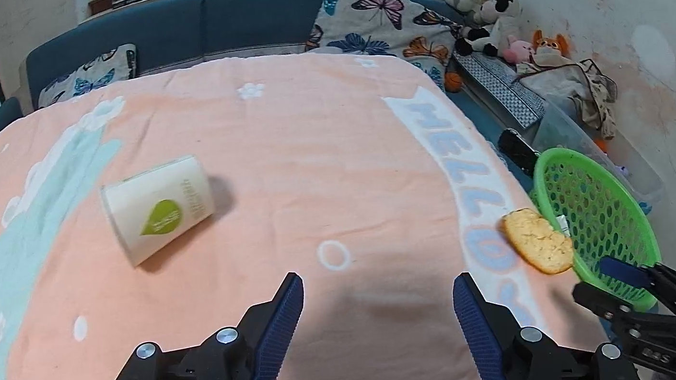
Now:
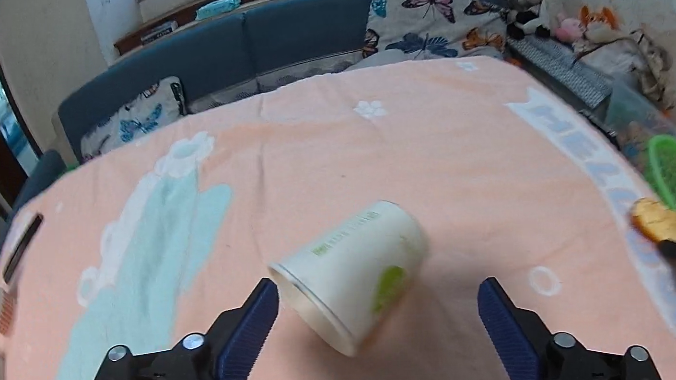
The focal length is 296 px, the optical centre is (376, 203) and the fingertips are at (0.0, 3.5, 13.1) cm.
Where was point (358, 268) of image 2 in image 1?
[139, 195]
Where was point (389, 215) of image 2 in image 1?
[183, 162]
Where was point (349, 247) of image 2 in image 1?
[142, 180]
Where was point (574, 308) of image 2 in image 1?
[359, 290]
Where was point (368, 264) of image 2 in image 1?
[147, 194]
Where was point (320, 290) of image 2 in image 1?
[113, 208]
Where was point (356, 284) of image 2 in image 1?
[135, 208]
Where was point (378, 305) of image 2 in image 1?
[149, 229]
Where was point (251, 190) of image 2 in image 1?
[132, 146]
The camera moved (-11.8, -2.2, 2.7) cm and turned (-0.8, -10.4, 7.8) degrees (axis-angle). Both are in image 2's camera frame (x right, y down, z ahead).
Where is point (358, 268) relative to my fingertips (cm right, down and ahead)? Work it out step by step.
Match in image 1: (139, 195)
Lens distortion: too large to triangulate
Depth ~ 15.2 cm
Right of the camera = (x - centre x) * depth / focal length = (358 - 376) * 15.2 / 296 = -0.9 cm
Down from the camera = (y - centre y) * depth / focal length = (268 - 203) * 15.2 / 296 = 3.3 cm
From the fingertips = (right, down, depth) - fingertips = (-0.9, 3.3, 15.2) - (0.0, 3.5, 13.1) = (-0.9, -0.2, 2.1) cm
If I closed now, would that point be between the fingertips? no
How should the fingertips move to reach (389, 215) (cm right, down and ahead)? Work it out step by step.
Match in image 1: (183, 162)
Lens distortion: too large to triangulate
Depth ~ 18.0 cm
Right of the camera = (x - centre x) * depth / focal length = (389 - 376) * 18.0 / 296 = 0.8 cm
Down from the camera = (y - centre y) * depth / focal length = (215 - 203) * 18.0 / 296 = 0.7 cm
From the fingertips = (right, down, depth) - fingertips = (0.8, 0.7, 18.0) - (0.0, 3.5, 13.1) = (0.8, -2.8, 4.9) cm
If I closed now, would that point be between the fingertips? no
